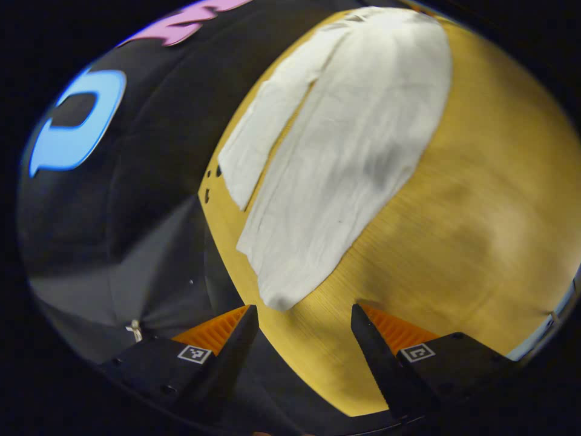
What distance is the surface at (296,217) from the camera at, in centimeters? 22.7 cm
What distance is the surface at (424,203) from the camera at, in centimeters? 12.6 cm
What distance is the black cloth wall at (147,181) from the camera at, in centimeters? 43.4 cm
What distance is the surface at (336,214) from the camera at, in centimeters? 18.6 cm
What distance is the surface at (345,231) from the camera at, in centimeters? 17.4 cm
